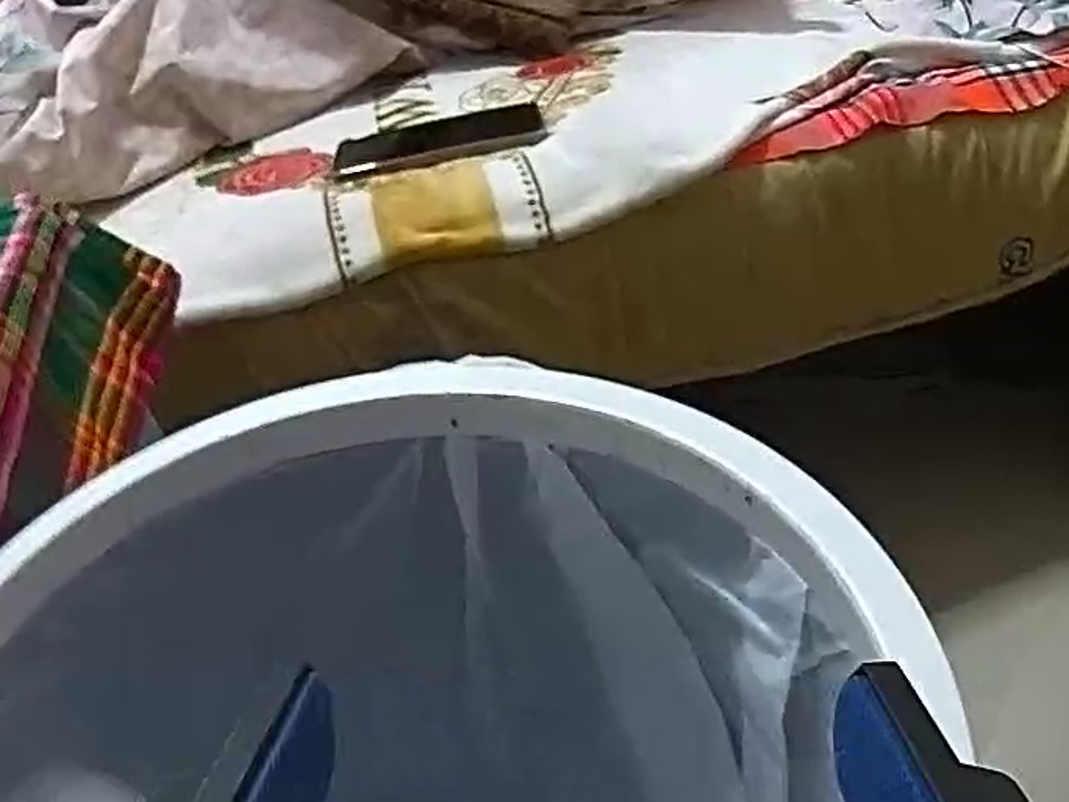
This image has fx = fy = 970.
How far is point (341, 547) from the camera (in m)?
0.259
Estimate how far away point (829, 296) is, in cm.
65.9
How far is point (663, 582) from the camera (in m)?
0.241
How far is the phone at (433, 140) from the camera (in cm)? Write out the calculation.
Physical size ≈ 15.7 cm
Endpoints: (335, 160), (542, 119)
Apparent size = sqrt((542 - 335)^2 + (160 - 119)^2) = 211 px
Distance from the camera = focal length * physical size / apparent size = 970 * 15.7 / 211 = 72.2 cm
